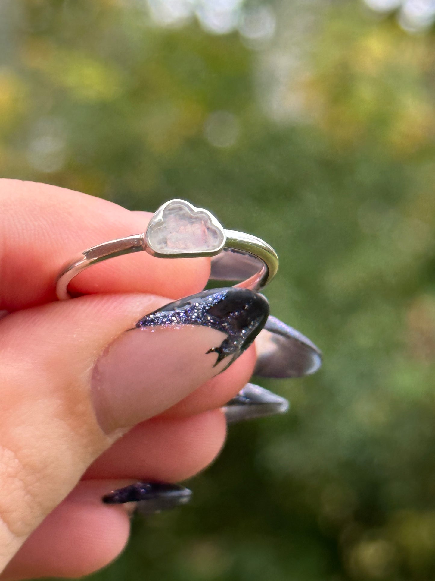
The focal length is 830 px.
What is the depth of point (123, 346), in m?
0.077
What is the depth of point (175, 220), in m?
0.074
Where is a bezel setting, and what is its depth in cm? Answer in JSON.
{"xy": [174, 235], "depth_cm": 7.4}
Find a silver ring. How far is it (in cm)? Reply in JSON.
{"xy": [188, 243], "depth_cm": 7.4}
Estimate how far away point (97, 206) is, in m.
0.085
